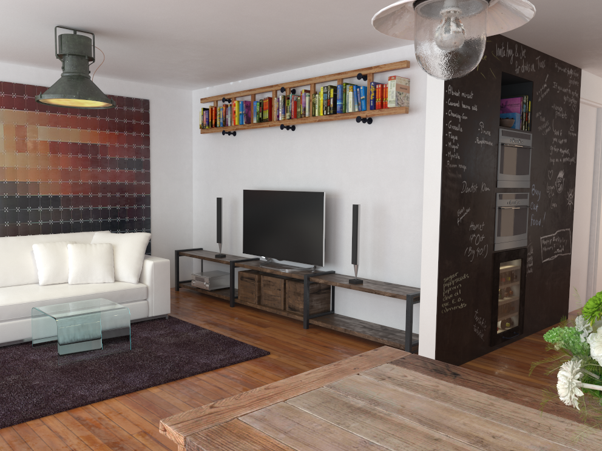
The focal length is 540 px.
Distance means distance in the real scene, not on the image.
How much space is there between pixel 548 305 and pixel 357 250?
6.61ft

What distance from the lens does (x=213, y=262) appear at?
6.69 metres

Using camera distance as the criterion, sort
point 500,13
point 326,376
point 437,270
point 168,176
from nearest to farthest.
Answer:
point 500,13 → point 326,376 → point 437,270 → point 168,176

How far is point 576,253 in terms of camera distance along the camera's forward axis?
5794mm

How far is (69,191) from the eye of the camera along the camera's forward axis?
19.3ft

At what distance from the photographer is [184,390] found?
11.5 ft

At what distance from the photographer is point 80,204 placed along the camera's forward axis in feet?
19.6

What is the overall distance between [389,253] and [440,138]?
1.34 metres

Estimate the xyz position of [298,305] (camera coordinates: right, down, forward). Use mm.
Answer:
(-20, 767, 5166)

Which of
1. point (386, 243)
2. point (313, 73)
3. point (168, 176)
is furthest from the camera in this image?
point (168, 176)

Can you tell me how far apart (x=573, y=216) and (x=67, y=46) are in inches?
191

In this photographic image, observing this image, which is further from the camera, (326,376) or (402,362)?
(402,362)

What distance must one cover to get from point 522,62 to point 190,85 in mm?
3780

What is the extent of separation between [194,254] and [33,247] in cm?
191

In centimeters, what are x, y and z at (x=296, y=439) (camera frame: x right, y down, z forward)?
(-1, 52, 130)

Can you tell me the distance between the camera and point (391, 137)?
465cm

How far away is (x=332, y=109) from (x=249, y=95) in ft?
4.36

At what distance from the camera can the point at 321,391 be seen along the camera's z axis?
1.61 metres

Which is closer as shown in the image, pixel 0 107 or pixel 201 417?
pixel 201 417

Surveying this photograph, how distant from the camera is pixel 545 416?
1.45 meters

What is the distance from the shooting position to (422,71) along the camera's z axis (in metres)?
4.39

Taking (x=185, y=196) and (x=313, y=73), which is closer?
(x=313, y=73)

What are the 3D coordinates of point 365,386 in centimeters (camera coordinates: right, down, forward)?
(20, 49, 165)
